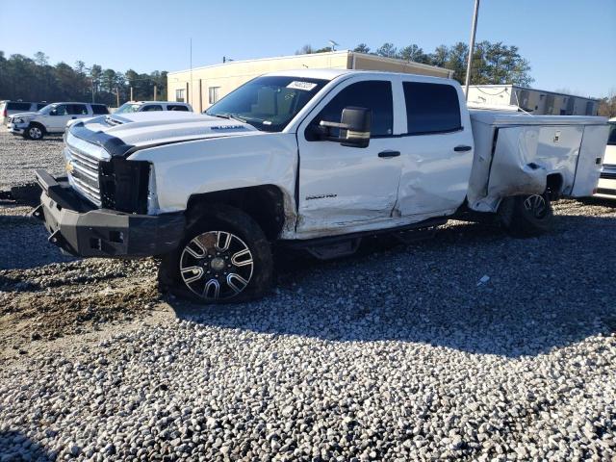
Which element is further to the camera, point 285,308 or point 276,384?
point 285,308

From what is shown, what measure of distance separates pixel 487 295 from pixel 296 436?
115 inches

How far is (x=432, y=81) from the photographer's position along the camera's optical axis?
229 inches

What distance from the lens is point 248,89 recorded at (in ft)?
18.6

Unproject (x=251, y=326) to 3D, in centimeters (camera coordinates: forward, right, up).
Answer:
(410, -46, -79)

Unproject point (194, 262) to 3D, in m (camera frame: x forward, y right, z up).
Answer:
(4.36, -0.99, -0.27)

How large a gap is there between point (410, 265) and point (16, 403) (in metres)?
4.03

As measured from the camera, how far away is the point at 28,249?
19.0 ft

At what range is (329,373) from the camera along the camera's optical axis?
345cm

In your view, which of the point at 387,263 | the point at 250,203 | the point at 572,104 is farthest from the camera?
the point at 572,104

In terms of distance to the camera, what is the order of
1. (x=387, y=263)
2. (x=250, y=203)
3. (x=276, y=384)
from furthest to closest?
(x=387, y=263), (x=250, y=203), (x=276, y=384)

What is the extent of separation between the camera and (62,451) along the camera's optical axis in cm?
259

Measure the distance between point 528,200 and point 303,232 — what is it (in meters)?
3.88

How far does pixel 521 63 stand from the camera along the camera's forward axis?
2314 inches

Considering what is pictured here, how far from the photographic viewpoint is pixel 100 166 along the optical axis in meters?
3.95

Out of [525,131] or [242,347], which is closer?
[242,347]

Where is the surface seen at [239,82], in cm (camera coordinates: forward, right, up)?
(3328, -460, 995)

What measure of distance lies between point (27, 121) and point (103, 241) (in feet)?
80.5

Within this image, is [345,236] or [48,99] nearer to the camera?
[345,236]

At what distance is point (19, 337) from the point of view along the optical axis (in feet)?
12.4

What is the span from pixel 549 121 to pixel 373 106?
3.23m

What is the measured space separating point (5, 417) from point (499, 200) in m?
6.08

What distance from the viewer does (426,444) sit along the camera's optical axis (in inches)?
110
